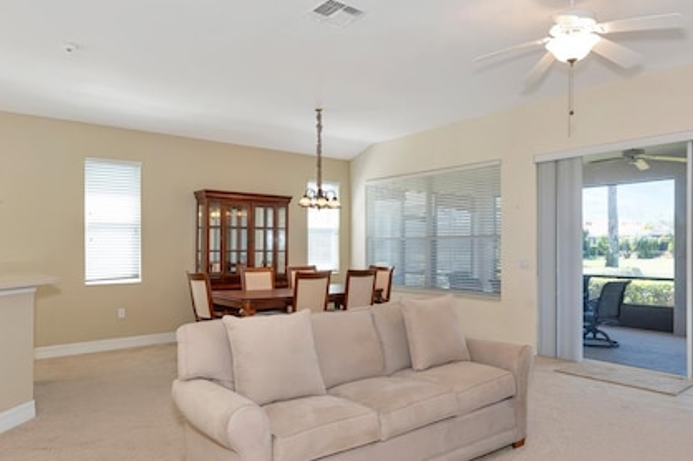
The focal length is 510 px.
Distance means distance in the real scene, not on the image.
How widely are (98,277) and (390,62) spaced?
437cm

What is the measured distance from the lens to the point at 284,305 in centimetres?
514

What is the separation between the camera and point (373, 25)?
3949 mm

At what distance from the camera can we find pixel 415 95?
226 inches

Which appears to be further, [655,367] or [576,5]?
[655,367]

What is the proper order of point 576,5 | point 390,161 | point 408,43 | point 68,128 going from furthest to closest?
point 390,161, point 68,128, point 408,43, point 576,5

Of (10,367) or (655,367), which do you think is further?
(655,367)

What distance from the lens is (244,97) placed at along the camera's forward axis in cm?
574

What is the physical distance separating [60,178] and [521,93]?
5.35 m

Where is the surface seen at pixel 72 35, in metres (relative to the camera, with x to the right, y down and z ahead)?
(-2.13, -1.51, 4.12)

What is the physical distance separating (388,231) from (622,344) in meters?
3.65

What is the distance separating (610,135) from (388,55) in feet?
8.14

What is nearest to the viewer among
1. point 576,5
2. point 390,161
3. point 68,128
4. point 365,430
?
point 365,430

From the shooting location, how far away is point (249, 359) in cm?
263

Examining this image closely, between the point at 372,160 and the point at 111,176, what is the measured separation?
3.84 meters

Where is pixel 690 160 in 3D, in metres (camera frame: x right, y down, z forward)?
(3.18, -0.64, 4.75)

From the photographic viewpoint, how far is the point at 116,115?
6.23 metres

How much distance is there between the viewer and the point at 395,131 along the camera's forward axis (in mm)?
7486

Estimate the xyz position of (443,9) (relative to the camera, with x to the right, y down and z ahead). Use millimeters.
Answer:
(684, -1548, 3695)

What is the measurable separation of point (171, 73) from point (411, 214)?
3944 mm

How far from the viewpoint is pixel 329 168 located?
8.56 m

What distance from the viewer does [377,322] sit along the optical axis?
135 inches
